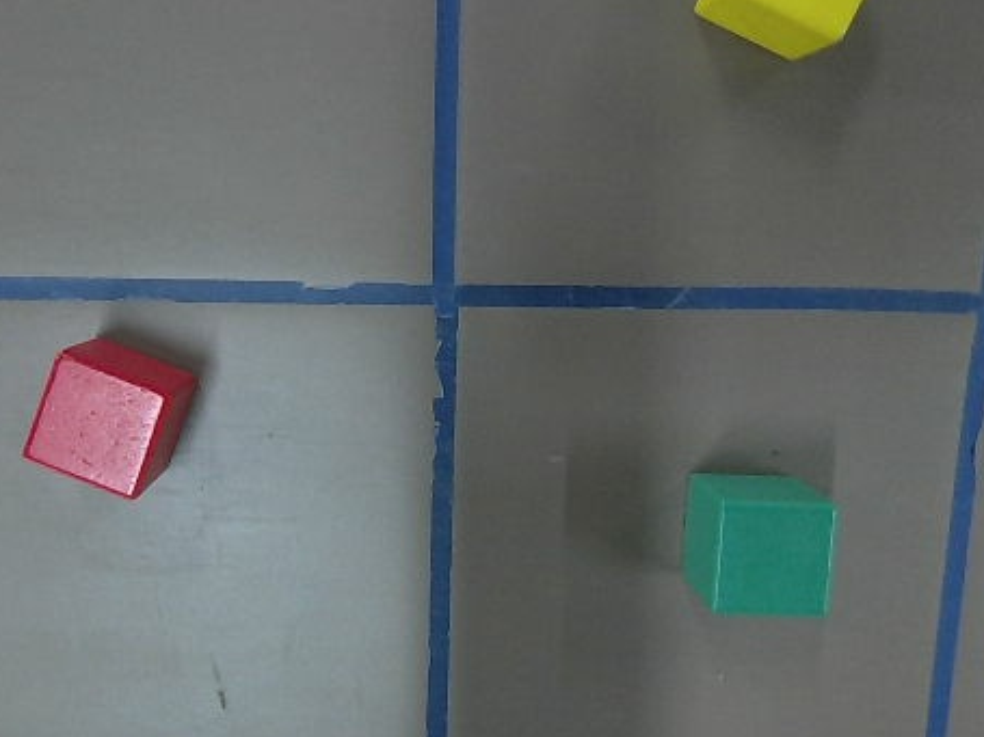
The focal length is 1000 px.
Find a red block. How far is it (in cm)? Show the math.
Location: (113, 405)
Opposite edges: (84, 481), (135, 353)
Size in the image = sqrt((135 - 84)**2 + (481 - 353)**2) = 138 px
Actual size ~ 6.0 cm
Distance = focal length * actual size / size in the image = 1000 * 6.0 / 138 = 43.5 cm
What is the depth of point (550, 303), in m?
0.45
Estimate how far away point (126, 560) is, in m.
0.47
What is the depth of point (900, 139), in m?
0.43
